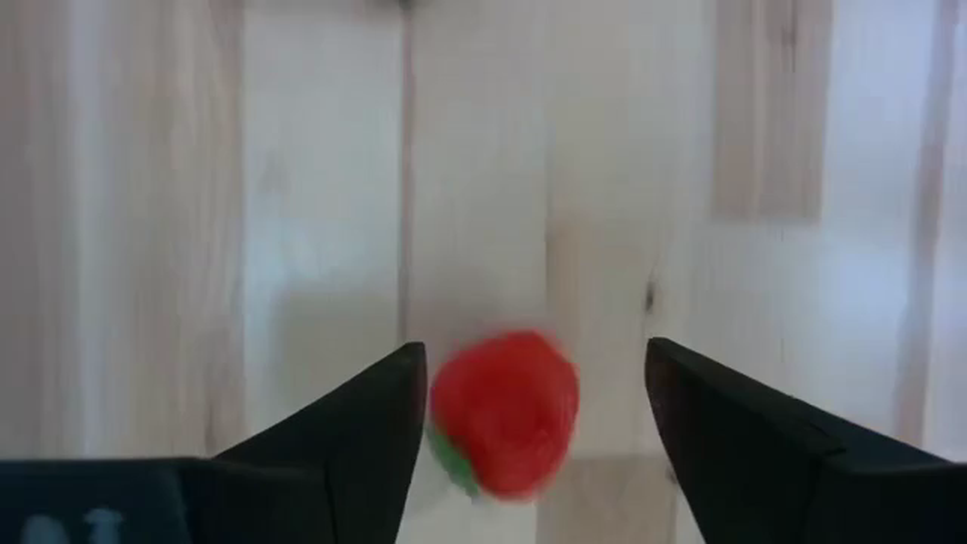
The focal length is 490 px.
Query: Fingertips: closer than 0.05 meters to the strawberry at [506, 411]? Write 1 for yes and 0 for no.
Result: 1
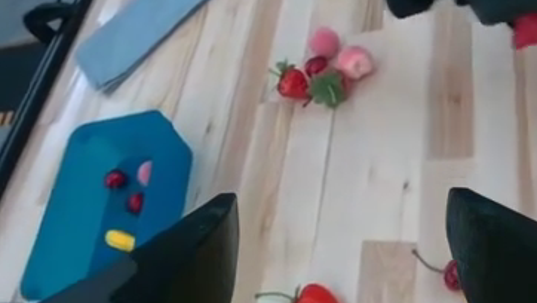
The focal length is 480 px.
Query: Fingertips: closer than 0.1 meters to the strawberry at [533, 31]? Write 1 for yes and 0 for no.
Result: 0
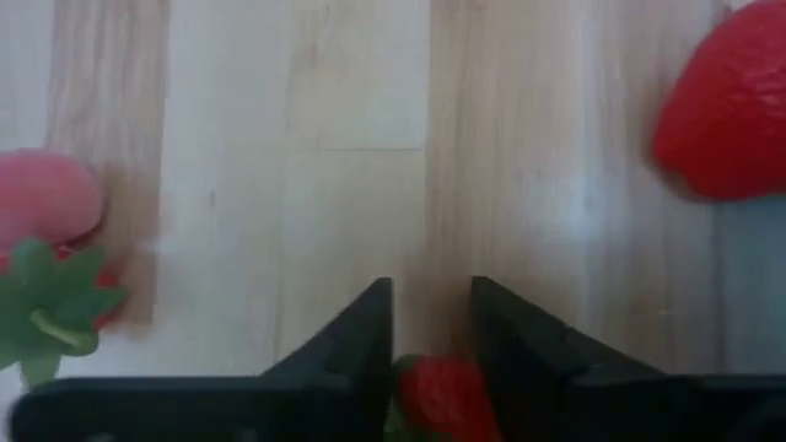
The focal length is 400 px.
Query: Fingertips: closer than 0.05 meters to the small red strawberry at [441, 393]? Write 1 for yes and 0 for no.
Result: 1
